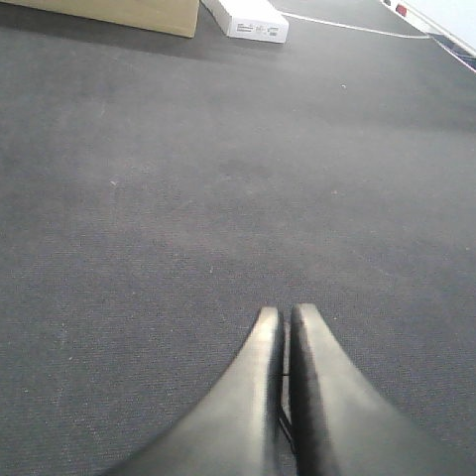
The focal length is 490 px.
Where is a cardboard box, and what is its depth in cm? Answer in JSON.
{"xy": [243, 19], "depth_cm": 105.2}
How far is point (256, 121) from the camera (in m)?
0.762
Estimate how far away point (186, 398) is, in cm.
35.8
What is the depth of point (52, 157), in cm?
55.7
